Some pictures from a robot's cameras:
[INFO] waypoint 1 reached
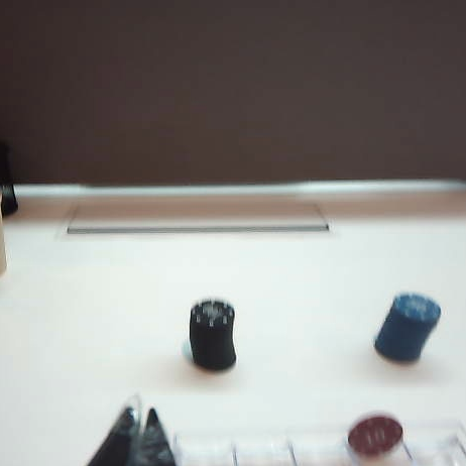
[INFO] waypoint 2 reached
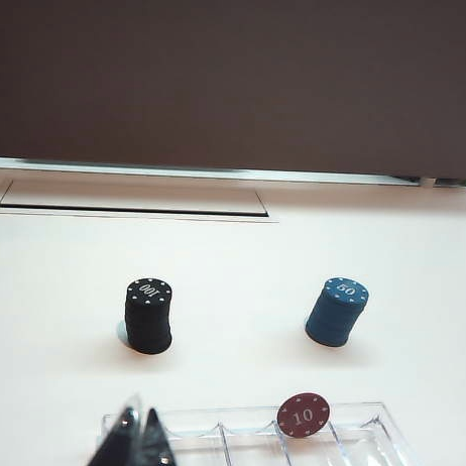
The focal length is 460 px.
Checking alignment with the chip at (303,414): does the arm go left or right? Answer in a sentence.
That's right.
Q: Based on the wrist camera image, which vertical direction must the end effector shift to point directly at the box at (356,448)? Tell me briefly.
Should be down.
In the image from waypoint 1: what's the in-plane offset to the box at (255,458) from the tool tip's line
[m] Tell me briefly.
Approximately 0.059 meters right and 0.212 meters down.
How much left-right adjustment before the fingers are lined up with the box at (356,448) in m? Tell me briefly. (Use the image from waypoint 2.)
Roughly 0.131 meters right.
